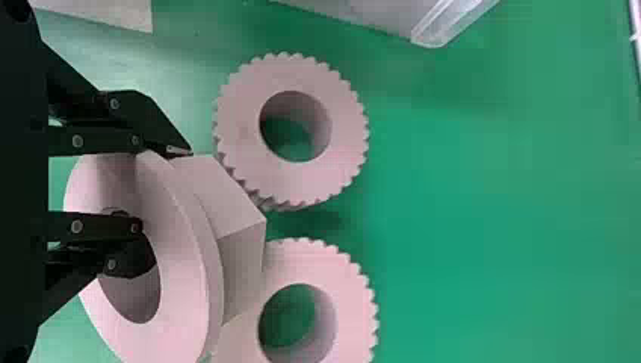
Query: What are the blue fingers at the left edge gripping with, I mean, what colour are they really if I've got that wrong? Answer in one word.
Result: Black
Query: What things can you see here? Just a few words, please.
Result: Toothed rings, a round flanged part, gripper fingers, clear plastic edge
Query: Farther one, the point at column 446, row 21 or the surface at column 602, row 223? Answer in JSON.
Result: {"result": "surface at column 602, row 223"}
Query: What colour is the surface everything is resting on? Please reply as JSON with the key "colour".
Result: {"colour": "green"}
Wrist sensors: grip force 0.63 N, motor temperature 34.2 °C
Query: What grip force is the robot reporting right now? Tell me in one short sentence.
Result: The grip force is 0.63 N.
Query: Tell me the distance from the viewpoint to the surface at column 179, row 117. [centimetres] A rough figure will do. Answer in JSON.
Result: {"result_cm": 24}
